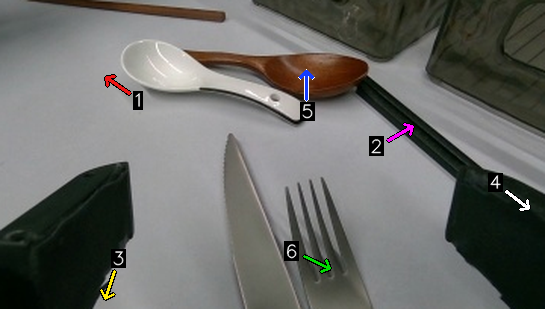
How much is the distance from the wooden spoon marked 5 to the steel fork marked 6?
11.9 cm
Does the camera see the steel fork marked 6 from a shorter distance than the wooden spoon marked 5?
Yes
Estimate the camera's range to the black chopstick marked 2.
18.4 cm
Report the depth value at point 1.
24.4 cm
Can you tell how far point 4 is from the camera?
6.5 cm
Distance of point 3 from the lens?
13.8 cm
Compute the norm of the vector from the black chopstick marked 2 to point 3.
17.3 cm
